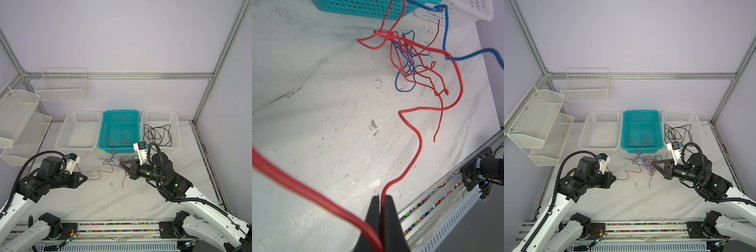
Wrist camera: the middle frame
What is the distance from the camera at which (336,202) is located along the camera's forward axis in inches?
9.78

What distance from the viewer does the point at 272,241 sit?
0.204m

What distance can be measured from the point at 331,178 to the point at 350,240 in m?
0.107

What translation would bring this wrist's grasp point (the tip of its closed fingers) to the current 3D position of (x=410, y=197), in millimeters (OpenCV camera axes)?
(72, 104, 230)

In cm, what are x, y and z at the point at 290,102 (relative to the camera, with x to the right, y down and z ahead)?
(-13.7, -3.5, 22.9)

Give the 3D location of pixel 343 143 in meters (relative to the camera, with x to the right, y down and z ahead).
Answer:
(-0.062, 0.030, 0.263)

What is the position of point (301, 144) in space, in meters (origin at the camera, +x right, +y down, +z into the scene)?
(-0.122, 0.027, 0.231)

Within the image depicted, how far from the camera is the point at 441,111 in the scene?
408 millimetres

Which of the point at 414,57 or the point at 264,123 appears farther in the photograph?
the point at 414,57

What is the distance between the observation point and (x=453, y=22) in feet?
1.385

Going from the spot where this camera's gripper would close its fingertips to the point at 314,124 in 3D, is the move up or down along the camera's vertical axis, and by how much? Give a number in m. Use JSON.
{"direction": "up", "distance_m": 0.052}

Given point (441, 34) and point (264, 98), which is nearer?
point (264, 98)

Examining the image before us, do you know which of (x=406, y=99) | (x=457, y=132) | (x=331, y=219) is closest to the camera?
(x=331, y=219)

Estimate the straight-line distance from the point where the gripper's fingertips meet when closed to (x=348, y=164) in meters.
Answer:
0.179

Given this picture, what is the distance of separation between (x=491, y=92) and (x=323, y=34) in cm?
66.7

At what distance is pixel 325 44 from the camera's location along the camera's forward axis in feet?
0.863

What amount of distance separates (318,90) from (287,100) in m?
0.049

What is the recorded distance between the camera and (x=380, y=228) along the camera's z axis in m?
0.074

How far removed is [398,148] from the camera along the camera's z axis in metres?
0.322

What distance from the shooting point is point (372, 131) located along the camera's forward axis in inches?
11.56

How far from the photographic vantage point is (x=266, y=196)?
8.05 inches

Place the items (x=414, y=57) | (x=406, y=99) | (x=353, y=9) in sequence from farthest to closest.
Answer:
(x=414, y=57)
(x=406, y=99)
(x=353, y=9)

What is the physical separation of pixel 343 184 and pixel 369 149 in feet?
0.252

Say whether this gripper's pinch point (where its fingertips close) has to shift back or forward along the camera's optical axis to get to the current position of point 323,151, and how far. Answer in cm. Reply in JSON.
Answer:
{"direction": "forward", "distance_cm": 15.1}

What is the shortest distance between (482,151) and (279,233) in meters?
0.589

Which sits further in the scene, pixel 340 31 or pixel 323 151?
pixel 340 31

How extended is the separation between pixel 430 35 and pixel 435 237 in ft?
1.689
